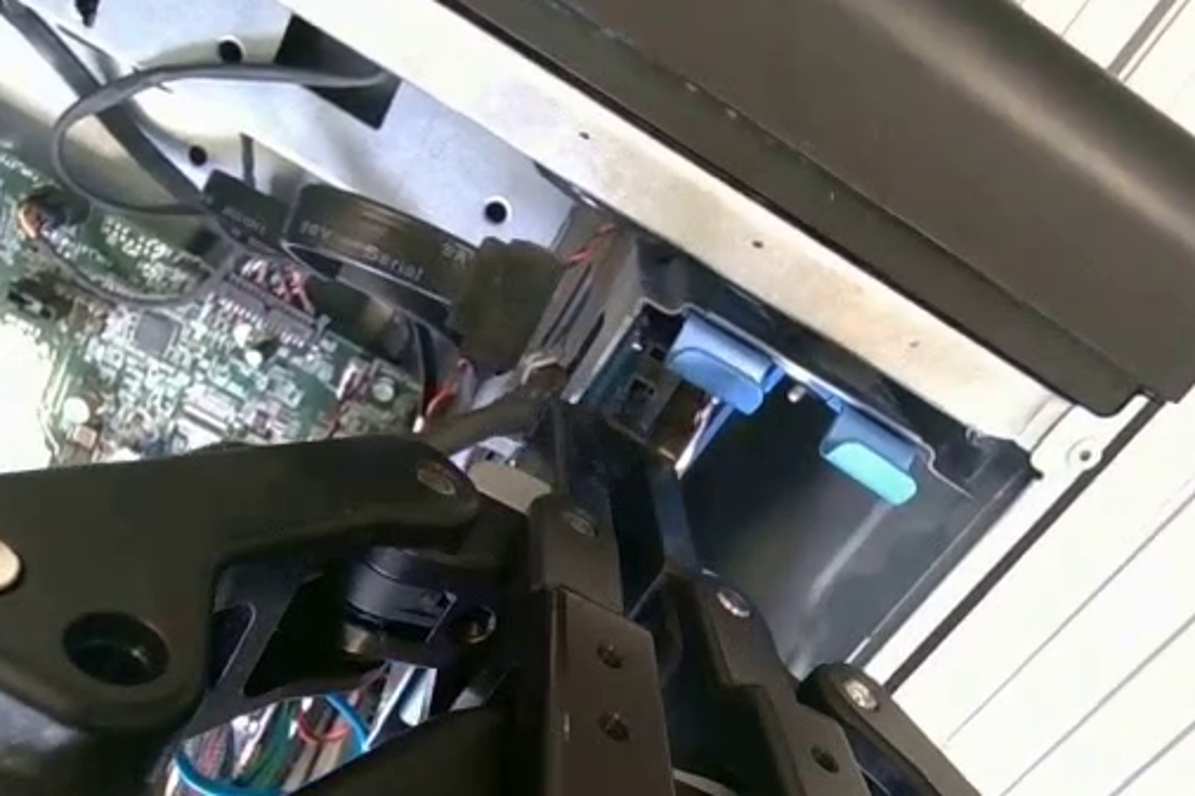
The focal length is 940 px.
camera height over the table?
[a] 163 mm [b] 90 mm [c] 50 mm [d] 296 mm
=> d
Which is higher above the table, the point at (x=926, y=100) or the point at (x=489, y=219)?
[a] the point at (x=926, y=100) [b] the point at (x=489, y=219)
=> a
